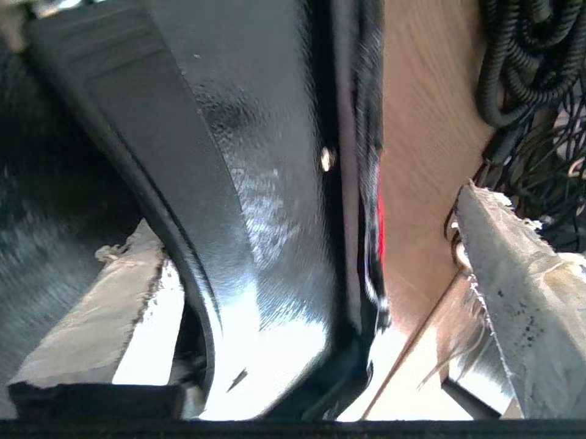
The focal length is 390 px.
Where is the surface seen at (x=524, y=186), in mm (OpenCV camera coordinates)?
(382, -54, 643)

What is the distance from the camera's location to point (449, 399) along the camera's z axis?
94.1cm

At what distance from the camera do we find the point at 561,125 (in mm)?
618

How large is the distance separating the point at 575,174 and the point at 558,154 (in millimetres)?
42

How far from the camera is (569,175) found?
64.1 centimetres

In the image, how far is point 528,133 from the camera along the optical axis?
57.3cm

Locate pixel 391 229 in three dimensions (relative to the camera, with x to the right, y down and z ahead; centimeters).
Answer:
(12.4, 1.3, 49.3)

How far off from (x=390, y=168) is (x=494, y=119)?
0.590 feet

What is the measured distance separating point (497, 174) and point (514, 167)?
44mm

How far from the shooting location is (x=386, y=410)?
0.72 meters

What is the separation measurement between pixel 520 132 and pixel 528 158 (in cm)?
10.7

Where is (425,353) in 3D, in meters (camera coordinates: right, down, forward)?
(0.250, 0.254, 0.735)

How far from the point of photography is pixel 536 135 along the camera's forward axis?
59.7 cm

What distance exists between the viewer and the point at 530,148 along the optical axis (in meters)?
0.61

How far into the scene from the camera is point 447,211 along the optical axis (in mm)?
581

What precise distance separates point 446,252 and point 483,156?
0.552ft

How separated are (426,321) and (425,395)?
253 mm

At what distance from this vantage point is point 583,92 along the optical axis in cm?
58.5
